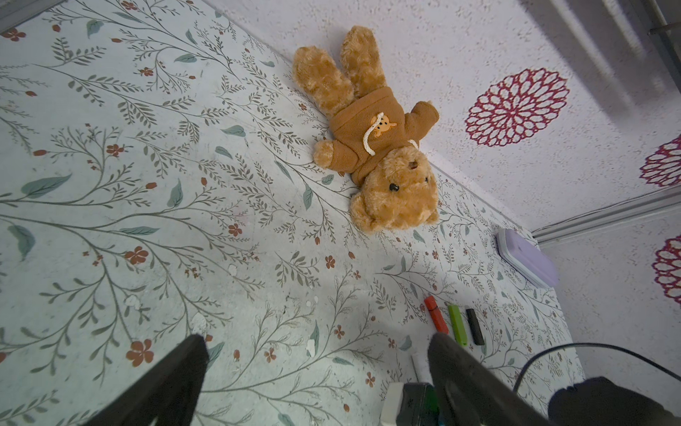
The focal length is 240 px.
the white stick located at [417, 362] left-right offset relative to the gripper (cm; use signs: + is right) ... 12.7
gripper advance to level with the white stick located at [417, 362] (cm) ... 13.8
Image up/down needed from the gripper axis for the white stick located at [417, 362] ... down
